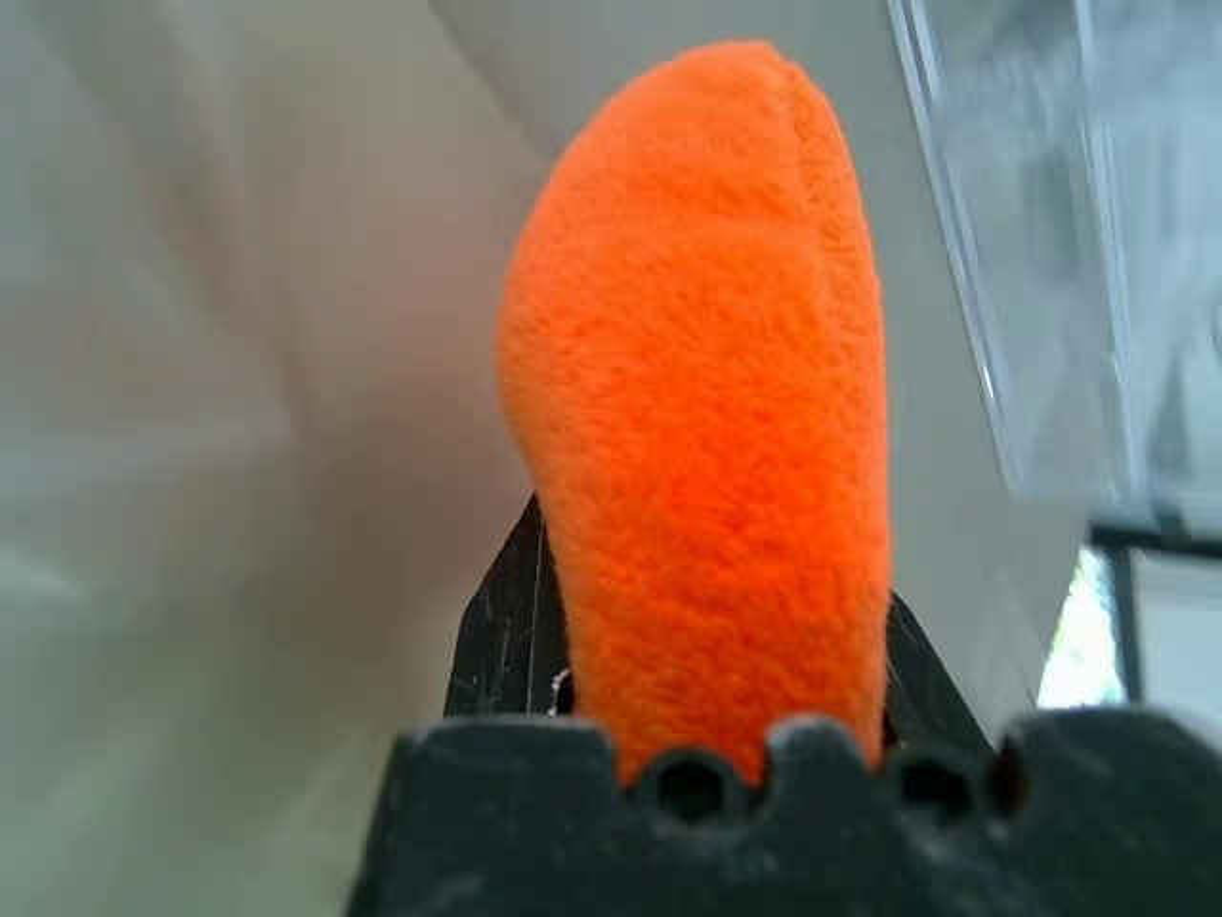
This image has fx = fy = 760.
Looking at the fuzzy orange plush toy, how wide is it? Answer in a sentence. I'd estimate 1.3 in.
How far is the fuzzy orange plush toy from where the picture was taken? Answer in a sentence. It's roughly 2.4 in from the lens.
